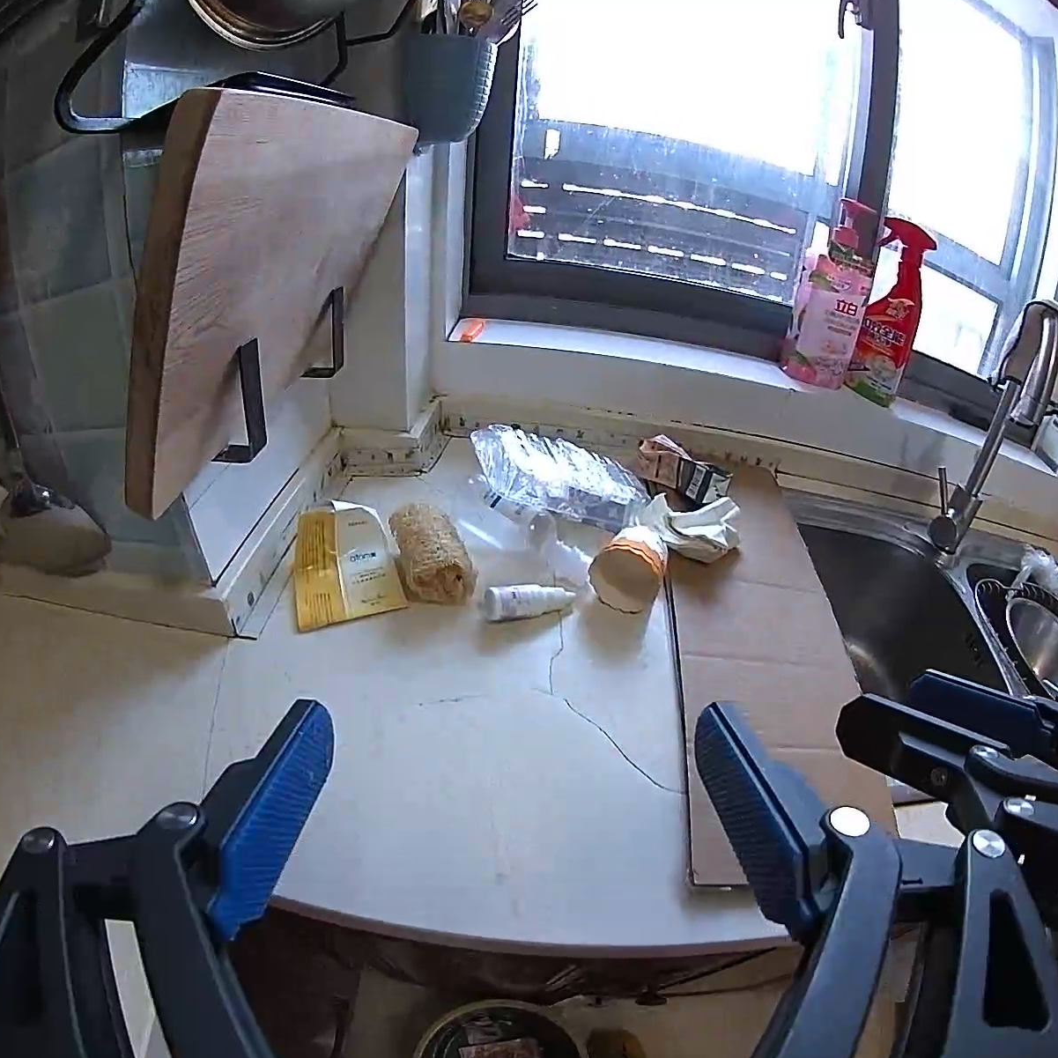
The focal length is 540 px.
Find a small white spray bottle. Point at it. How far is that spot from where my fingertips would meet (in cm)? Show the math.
Where the fingertips would meet: pixel (505, 708), depth ≈ 13.1 cm
Small white spray bottle: pixel (524, 599), depth ≈ 41.3 cm
Ahead = object depth - fingertip depth = 41.3 - 13.1 = 28.2 cm
Right of the fingertips ≈ 1.4 cm
Down from the fingertips ≈ -1.0 cm
Total distance = √(ahead² + right² + down²) = √(28.2² + 1.4² + (-1.0)²) = 28.3 cm
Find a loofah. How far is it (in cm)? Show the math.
Pixel: (432, 551)
Edge pixels: (423, 503), (445, 605)
Apparent size = √((445 - 423)² + (605 - 503)²) = 104 px
Actual size ≈ 8.7 cm
Depth = focal length · actual size / apparent size = 540 · 8.7 / 104 = 45.2 cm
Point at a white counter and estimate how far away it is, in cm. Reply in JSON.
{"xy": [423, 763], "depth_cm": 32.3}
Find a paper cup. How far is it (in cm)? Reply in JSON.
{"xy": [630, 568], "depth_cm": 41.6}
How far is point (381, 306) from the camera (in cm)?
47.9
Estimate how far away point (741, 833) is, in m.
0.085
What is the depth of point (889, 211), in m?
0.516
